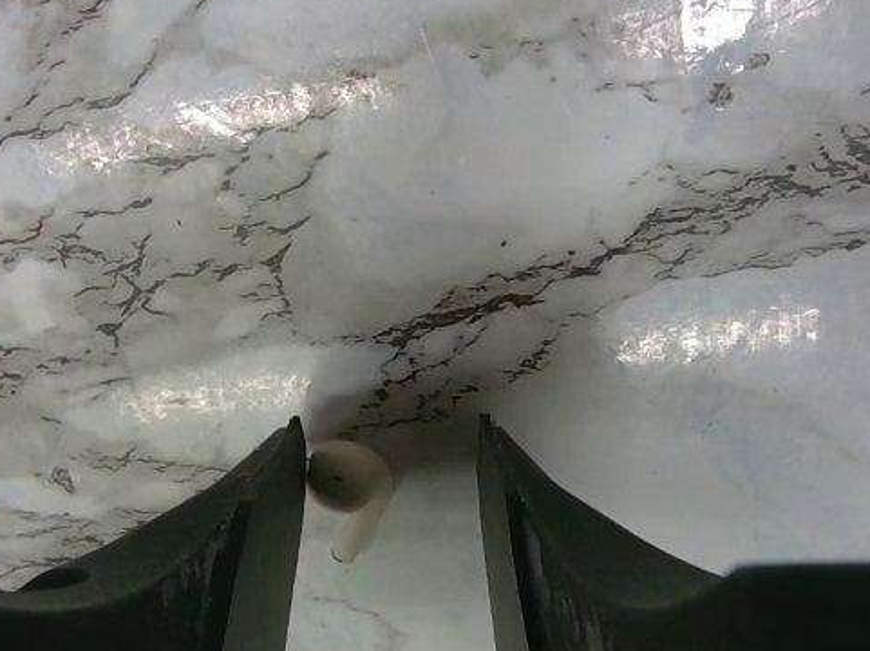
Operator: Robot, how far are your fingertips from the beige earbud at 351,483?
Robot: About 0.5 in
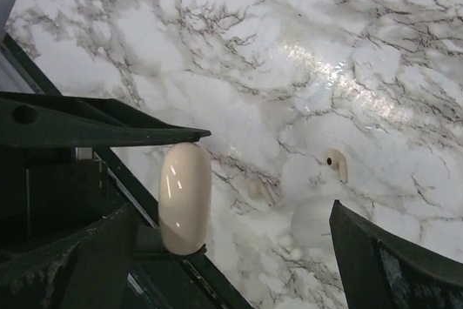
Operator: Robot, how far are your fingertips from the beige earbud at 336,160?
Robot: About 7.2 in
